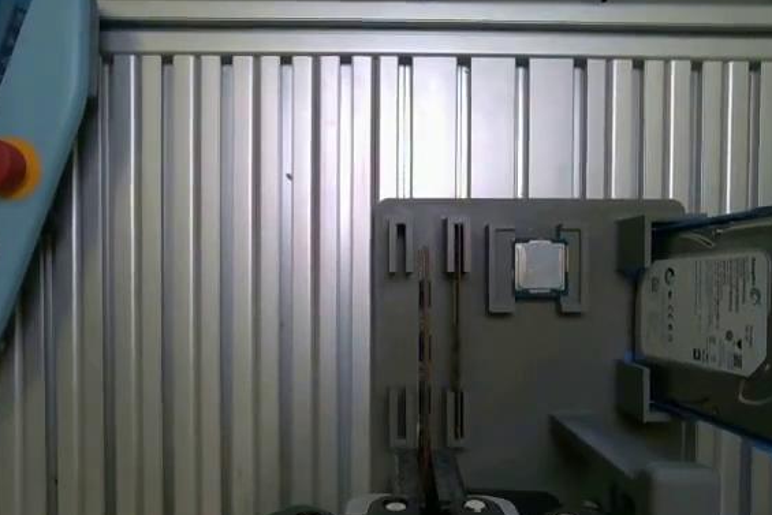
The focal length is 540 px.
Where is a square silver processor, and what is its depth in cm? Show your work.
Location: (540, 258)
Edges: (540, 239), (540, 294)
Apparent span = 294 − 239 = 55 px
Actual span ≈ 3.5 cm
Distance from the camera = focal length × actual span / apparent span = 540 × 3.5 / 55 = 34.4 cm
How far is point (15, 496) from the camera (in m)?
0.361
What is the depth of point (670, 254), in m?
0.312
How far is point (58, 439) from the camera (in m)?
0.361
